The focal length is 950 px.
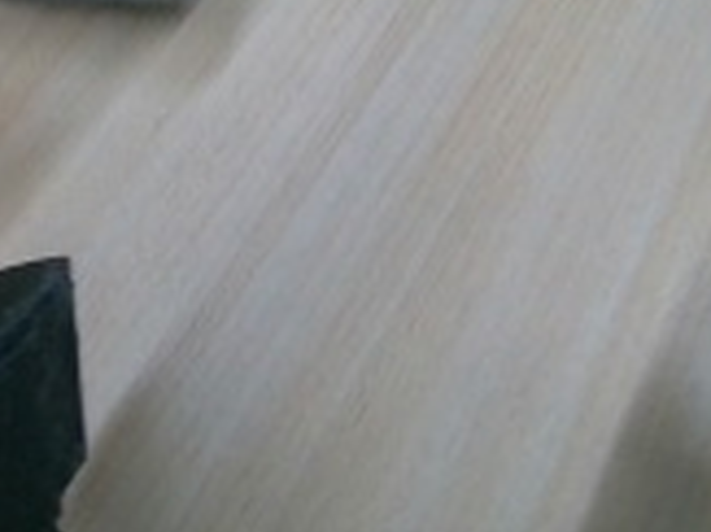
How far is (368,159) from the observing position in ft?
0.41

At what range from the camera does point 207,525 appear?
0.11 m

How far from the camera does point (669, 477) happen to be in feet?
0.36

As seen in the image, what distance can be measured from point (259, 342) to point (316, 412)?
0.036 ft

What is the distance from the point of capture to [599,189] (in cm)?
12.5

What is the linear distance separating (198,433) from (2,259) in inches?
1.33

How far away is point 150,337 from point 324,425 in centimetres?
2.4

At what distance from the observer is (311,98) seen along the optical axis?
12.9 centimetres

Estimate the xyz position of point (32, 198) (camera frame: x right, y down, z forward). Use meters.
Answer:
(-0.041, -0.009, 0.121)

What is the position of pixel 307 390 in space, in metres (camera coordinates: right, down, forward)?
(-0.006, 0.015, 0.113)

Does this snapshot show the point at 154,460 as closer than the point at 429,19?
Yes

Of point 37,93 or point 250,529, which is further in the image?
point 37,93

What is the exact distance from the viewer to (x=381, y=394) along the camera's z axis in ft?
0.37

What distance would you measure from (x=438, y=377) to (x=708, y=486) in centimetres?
3.4

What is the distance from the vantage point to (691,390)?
4.50 inches

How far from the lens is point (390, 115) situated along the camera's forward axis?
5.04 inches

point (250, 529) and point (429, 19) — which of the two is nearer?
point (250, 529)

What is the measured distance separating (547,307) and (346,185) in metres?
0.03

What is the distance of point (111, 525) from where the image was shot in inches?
4.17

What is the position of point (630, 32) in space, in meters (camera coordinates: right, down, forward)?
(0.039, -0.033, 0.135)
